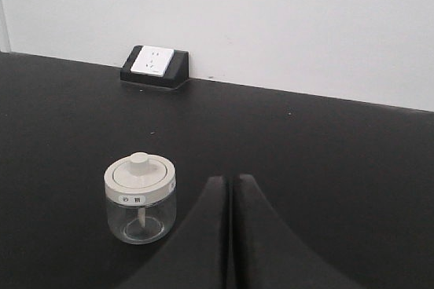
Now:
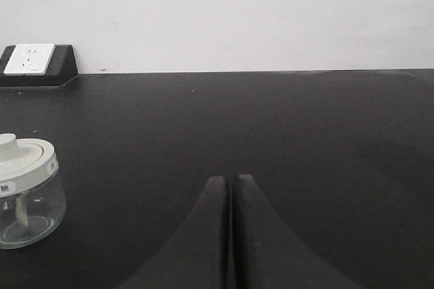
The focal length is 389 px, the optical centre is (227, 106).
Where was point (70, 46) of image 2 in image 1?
[186, 53]
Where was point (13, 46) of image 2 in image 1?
[140, 47]
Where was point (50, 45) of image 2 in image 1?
[171, 50]
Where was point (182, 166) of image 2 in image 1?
[273, 194]
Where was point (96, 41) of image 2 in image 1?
[209, 51]
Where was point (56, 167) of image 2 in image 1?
[174, 185]
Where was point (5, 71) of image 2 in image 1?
[132, 69]
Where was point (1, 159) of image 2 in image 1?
[136, 173]
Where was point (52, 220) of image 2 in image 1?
[165, 227]
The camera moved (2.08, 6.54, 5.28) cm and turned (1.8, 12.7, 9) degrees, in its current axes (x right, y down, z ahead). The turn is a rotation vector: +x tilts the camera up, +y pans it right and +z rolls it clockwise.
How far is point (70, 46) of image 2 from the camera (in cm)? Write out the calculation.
Match in image 1: (186, 53)
Lens distortion: small
Without the rotation = (186, 53) rotated by (-1.8, -12.7, -9) degrees = (88, 77)
Disparity in y = 77 - 46 = 31 px
Pixels from centre = 77 - 106 = -29 px
Depth = (focal length * move down - pixels from centre * move ahead) / disparity = (389 * 6.54 - (-29) * 5.28) / 31 = (2544.06 - (-153.12)) / 31 = 2697.18 / 31 = 87.0 cm
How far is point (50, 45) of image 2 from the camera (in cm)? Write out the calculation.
Match in image 1: (171, 50)
Lens distortion: small
Without the rotation = (171, 50) rotated by (-1.8, -12.7, -9) degrees = (71, 76)
Disparity in y = 76 - 45 = 31 px
Pixels from centre = 76 - 106 = -30 px
Depth = (focal length * move down - pixels from centre * move ahead) / disparity = (389 * 6.54 - (-30) * 5.28) / 31 = (2544.06 - (-158.4)) / 31 = 2702.46 / 31 = 87.2 cm
